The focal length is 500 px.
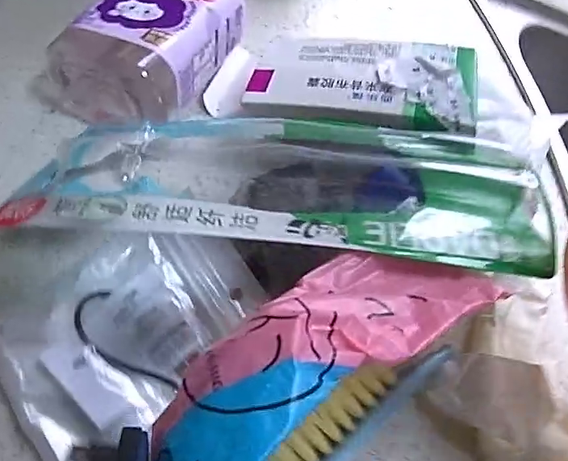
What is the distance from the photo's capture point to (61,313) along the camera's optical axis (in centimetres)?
20.2

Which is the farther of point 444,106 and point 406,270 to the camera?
point 444,106

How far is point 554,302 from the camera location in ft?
0.719

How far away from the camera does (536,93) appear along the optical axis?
35.0cm

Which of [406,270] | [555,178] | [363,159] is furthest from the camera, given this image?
[555,178]

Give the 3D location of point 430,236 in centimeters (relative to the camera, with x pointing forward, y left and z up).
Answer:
(17.0, -5.2, -0.1)

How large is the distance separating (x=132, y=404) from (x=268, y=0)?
28.8 centimetres

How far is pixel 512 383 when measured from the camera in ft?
0.631

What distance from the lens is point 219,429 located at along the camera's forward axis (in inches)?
3.63

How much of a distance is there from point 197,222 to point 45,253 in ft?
0.287

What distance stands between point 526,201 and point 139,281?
17.2 cm

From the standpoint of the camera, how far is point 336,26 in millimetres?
335

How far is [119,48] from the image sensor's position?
21.9cm

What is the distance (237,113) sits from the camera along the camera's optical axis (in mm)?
263

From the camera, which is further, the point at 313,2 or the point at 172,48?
the point at 313,2

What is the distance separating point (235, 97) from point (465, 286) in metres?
0.169

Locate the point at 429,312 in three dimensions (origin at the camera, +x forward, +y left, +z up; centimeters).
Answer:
(14.8, -4.6, -2.4)
